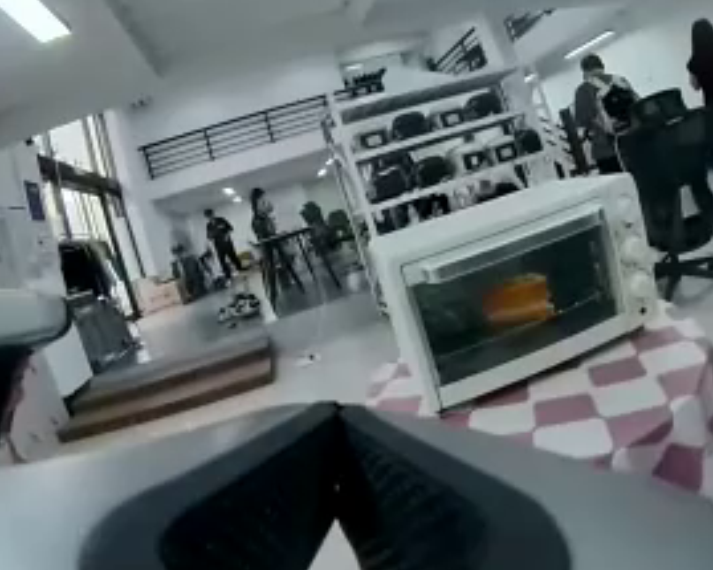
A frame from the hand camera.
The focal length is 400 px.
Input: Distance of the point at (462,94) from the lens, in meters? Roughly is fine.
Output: 3.36 m, roughly.
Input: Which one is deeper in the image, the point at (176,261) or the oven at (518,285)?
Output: The point at (176,261) is further away.
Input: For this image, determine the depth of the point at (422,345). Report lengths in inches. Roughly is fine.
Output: 23 in, roughly.
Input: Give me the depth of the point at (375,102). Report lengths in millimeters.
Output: That's 2967 mm.
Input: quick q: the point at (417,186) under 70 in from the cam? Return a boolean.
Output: False
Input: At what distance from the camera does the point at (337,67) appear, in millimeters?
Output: The camera is 4410 mm from the point at (337,67).
